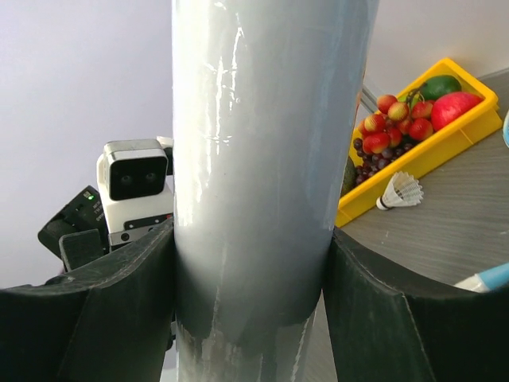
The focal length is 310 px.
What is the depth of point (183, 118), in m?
0.09
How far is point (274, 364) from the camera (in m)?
0.12
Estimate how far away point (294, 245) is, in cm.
9.7
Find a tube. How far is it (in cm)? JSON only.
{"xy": [269, 71], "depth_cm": 7.8}
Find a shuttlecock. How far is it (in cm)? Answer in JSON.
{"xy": [403, 191], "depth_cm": 52.8}
